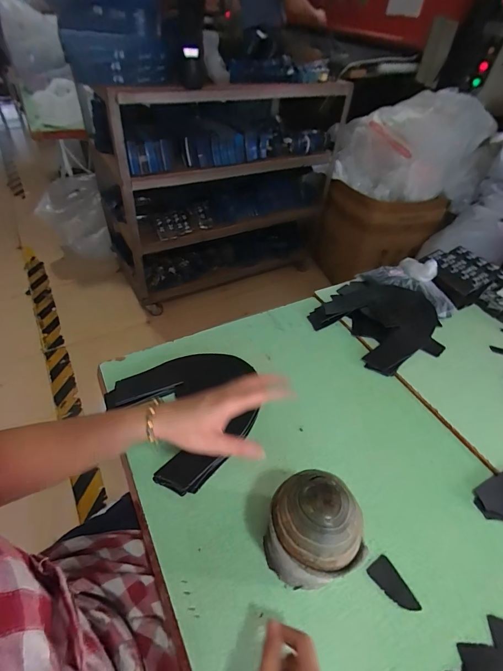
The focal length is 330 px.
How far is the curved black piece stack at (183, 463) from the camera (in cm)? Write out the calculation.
Opposite edges: (153, 479), (259, 409)
True size ≈ 22.9 cm
Apparent size = sqrt((259 - 153)^2 + (479 - 409)^2) = 127 px
Distance = focal length * true size / apparent size = 330 * 22.9 / 127 = 59.5 cm
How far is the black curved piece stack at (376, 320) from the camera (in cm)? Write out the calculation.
Opposite edges: (309, 322), (440, 323)
True size ≈ 30.4 cm
Apparent size = sqrt((440 - 309)^2 + (323 - 322)^2) = 131 px
Distance = focal length * true size / apparent size = 330 * 30.4 / 131 = 76.6 cm
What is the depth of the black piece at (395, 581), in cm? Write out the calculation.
Opposite edges: (375, 559), (418, 611)
True size ≈ 8.8 cm
Apparent size = sqrt((418 - 375)^2 + (611 - 559)^2) = 67 px
Distance = focal length * true size / apparent size = 330 * 8.8 / 67 = 43.3 cm
